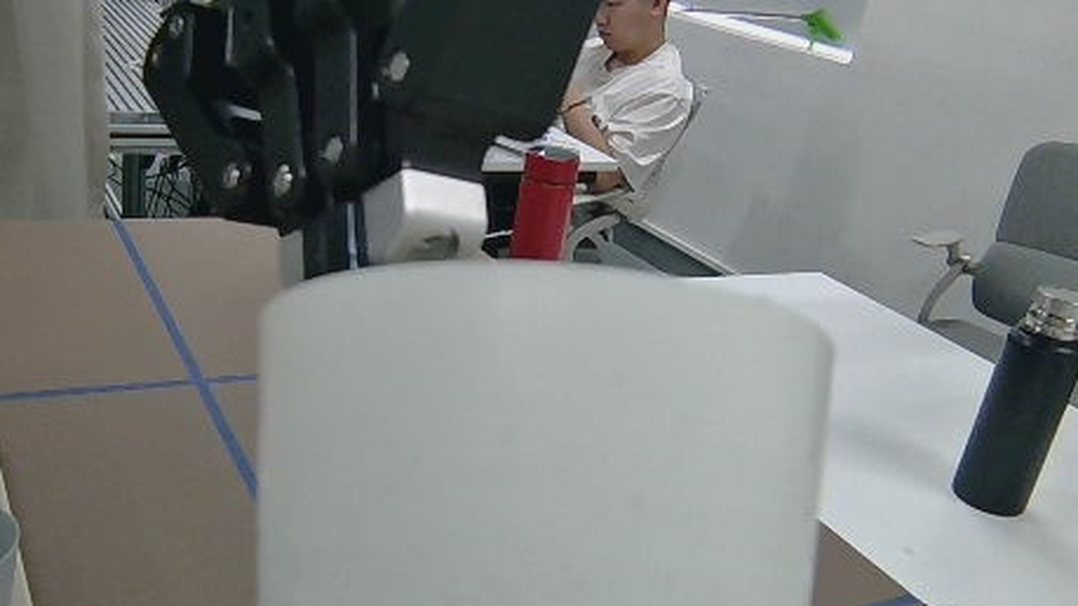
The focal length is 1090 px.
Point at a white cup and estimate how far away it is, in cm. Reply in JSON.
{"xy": [536, 576], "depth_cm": 12.9}
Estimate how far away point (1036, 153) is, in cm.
252.1
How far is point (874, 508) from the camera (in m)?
1.06
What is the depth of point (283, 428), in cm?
14.7
